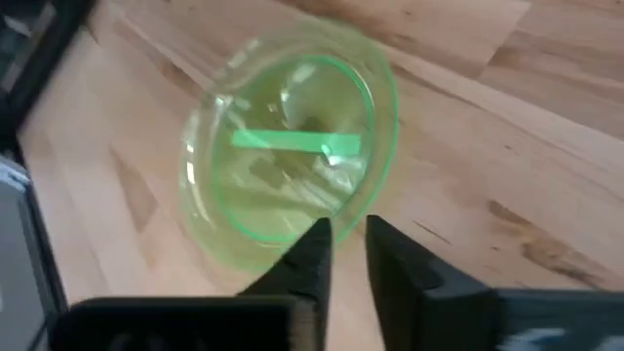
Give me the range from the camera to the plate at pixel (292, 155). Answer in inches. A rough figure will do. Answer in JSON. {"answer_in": 8}
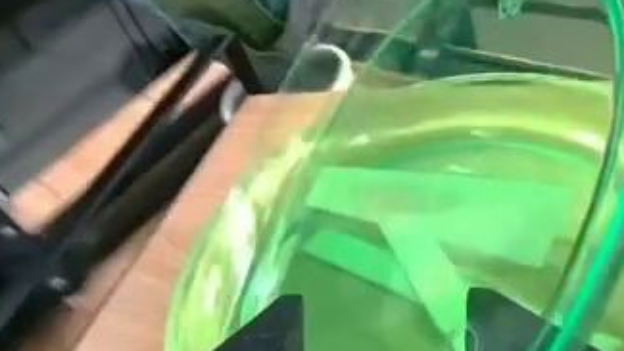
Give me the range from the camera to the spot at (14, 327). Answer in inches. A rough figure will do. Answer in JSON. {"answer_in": 18}
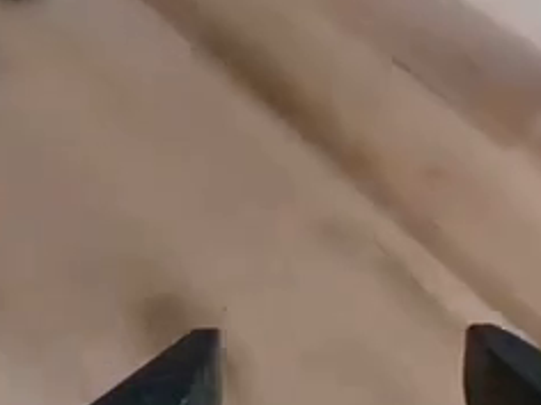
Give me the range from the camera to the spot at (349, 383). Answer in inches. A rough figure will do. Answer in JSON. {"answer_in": 7}
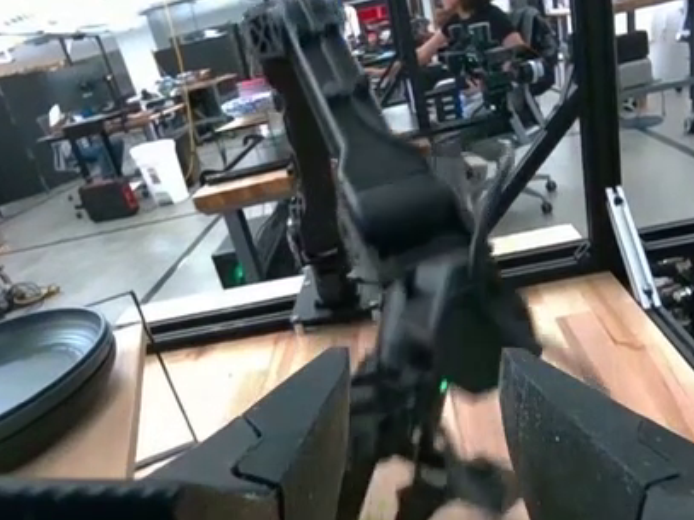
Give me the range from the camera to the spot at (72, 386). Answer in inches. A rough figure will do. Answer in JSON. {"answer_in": 15}
